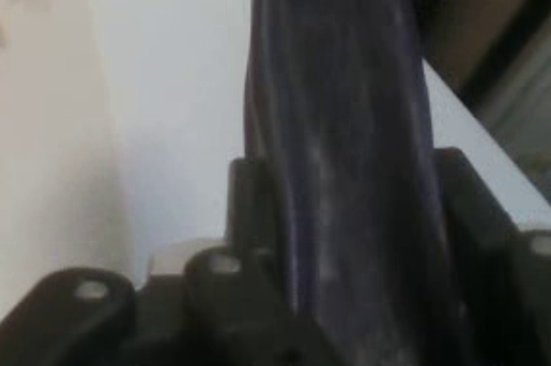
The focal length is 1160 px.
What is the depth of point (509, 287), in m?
0.14
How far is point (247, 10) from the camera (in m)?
0.36
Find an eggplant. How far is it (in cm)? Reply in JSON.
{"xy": [338, 110], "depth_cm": 17.0}
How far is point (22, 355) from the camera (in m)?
0.12
